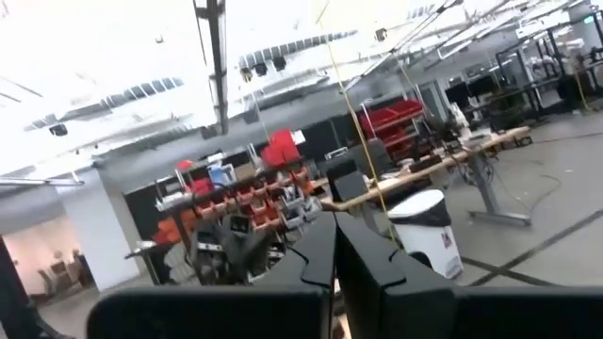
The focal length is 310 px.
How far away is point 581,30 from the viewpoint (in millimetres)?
4706

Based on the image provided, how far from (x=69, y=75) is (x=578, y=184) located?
543.6 cm

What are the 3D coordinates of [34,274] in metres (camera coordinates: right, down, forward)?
(-3.779, 1.449, 4.242)

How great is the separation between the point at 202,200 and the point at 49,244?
11.878 ft

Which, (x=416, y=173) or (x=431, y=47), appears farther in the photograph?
(x=431, y=47)

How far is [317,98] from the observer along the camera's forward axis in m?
4.99

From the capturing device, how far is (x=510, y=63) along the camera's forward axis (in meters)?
4.92

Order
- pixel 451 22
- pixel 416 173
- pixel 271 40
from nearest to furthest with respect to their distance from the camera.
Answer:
1. pixel 416 173
2. pixel 271 40
3. pixel 451 22

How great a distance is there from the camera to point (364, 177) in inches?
99.88

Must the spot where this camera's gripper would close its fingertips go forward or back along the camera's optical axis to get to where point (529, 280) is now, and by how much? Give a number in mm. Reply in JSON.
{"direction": "forward", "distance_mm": 1790}

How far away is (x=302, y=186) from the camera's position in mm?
2371

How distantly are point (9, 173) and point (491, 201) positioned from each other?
571.2cm

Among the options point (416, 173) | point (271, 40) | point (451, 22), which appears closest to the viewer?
point (416, 173)

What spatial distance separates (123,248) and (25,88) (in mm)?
2426

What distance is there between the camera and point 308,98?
16.332 ft

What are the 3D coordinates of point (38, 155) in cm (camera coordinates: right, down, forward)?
(-350.5, -20.8, 398.7)

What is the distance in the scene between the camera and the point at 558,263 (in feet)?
6.38

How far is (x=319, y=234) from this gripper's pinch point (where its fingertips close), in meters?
0.03

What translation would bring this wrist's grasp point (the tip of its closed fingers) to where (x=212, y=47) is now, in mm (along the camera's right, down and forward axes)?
(-748, -1029, 2361)

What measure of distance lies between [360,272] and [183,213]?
2707 millimetres

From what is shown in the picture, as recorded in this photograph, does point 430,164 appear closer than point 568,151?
Yes

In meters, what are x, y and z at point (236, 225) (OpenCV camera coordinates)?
(-0.126, 0.103, 0.580)

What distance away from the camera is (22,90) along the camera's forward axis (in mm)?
3313

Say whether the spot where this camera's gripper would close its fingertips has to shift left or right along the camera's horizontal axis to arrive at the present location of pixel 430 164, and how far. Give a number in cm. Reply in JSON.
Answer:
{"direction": "right", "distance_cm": 102.8}

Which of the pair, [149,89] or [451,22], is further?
[451,22]

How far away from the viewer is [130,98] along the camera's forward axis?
12.683 feet

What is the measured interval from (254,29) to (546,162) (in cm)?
405.2
